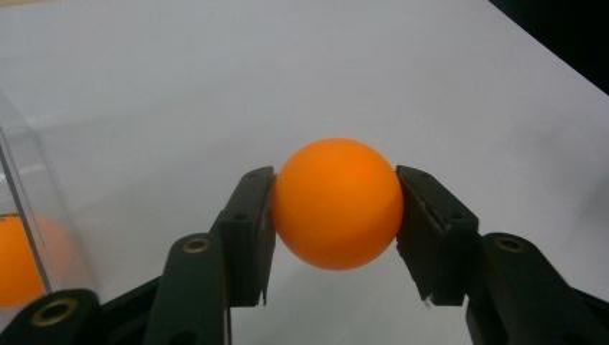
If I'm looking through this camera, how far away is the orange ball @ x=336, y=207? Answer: Roughly 8.0 cm from the viewpoint.
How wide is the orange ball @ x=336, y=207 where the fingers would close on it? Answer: Close to 3.6 cm.
